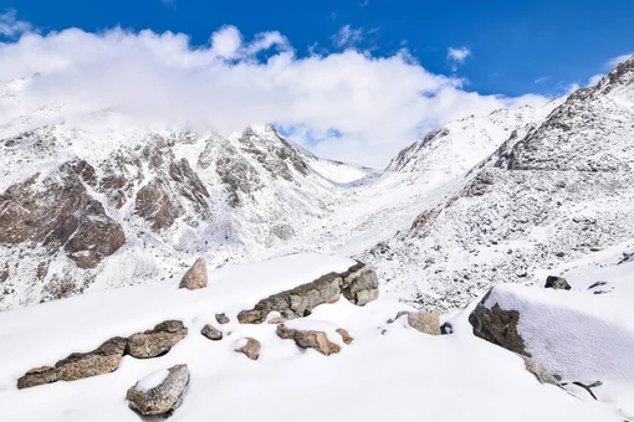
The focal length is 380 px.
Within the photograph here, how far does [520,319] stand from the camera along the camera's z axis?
1252 cm

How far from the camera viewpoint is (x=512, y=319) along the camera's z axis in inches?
500

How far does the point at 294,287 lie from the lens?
37.7 feet

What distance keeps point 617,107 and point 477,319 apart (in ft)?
132

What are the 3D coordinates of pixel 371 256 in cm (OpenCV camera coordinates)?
(484, 402, 3418)

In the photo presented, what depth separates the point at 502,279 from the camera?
2489 centimetres

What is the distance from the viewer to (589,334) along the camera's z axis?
36.7 feet

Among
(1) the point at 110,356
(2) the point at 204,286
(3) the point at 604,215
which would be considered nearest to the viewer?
(1) the point at 110,356

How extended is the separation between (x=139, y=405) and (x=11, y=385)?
2.32 meters

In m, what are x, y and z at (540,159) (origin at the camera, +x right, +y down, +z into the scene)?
(21.86, -5.06, 37.09)

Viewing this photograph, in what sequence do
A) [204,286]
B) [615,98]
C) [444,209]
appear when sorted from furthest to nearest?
[615,98] > [444,209] > [204,286]

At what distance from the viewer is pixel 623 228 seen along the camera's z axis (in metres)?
27.0

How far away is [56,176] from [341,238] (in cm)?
5615

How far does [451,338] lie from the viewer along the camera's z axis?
10185mm

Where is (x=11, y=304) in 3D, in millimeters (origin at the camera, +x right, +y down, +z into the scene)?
(-43987, 13500, 56429)

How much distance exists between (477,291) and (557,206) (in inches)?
507

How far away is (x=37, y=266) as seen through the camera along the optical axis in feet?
206

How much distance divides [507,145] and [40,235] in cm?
7625

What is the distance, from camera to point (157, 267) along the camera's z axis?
2642 inches

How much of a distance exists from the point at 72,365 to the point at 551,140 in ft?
142

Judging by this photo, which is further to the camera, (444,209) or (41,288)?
(41,288)

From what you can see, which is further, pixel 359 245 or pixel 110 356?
pixel 359 245
